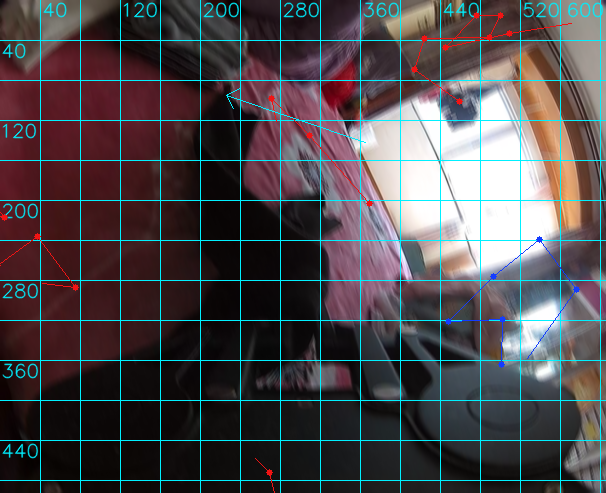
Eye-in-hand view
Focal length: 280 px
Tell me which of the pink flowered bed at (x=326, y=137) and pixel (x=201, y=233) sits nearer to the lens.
Pixel (x=201, y=233).
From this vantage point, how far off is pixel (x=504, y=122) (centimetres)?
271.0 cm.
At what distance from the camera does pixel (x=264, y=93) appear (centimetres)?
55.6 cm.
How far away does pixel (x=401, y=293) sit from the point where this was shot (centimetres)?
71.2 cm.
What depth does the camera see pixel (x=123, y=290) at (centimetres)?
19.9 cm.
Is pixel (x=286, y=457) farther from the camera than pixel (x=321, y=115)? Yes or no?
No.
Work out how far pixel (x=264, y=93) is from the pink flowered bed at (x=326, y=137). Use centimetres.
30.8 cm.
